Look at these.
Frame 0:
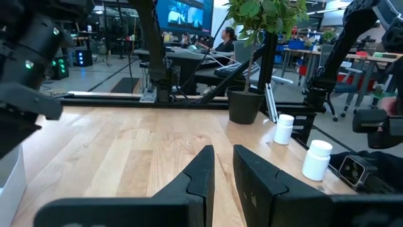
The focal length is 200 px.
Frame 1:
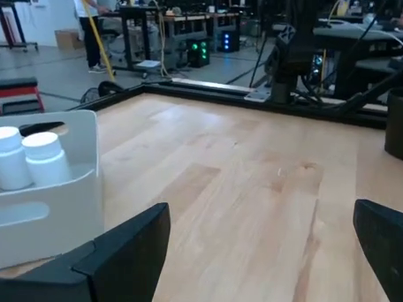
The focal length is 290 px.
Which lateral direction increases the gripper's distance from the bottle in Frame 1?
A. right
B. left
A
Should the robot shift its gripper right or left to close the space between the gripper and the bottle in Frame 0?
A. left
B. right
B
